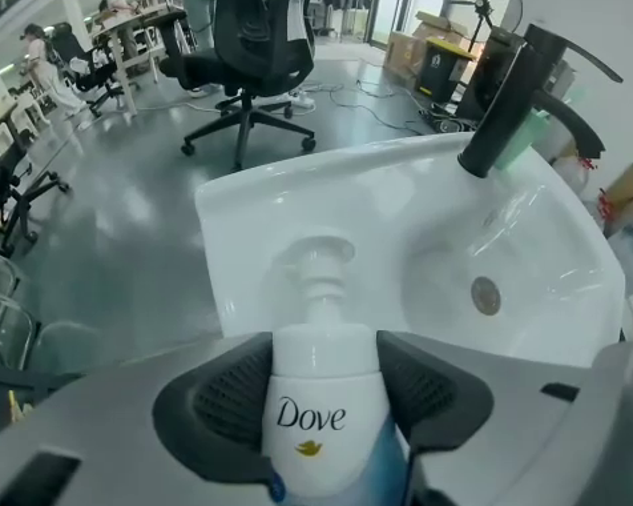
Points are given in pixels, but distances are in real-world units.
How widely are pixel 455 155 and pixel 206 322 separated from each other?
30.44 inches

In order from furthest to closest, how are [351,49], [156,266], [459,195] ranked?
[351,49] → [156,266] → [459,195]

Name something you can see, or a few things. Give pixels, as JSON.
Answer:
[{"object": "white plastic pump bottle", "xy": [323, 430]}]

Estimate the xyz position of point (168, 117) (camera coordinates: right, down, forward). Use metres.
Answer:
(-1.167, -1.019, 1.180)

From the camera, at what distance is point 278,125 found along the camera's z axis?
939 millimetres

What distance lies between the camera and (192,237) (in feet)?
2.463

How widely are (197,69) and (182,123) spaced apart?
861 mm

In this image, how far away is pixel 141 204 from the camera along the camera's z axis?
0.815 metres

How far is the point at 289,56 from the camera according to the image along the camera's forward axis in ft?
1.765

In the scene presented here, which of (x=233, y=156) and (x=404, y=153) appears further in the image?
(x=233, y=156)

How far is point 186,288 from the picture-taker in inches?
26.15

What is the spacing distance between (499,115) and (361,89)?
6.404 ft

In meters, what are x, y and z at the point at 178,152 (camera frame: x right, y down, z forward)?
(-0.817, -0.575, 0.983)

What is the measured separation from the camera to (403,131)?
119.1 cm

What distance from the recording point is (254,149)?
0.975m

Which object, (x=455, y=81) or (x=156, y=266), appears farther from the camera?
(x=455, y=81)

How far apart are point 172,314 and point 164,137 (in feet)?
3.891

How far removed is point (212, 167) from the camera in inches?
36.49
